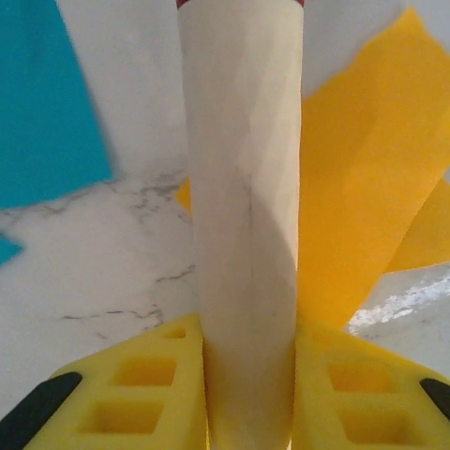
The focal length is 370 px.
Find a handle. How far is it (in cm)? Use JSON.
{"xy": [245, 206], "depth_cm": 6.2}
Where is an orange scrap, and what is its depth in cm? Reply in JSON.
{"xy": [381, 187], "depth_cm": 9.0}
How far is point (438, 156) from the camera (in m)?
0.088
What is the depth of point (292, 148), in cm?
6.4
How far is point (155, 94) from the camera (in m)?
0.087
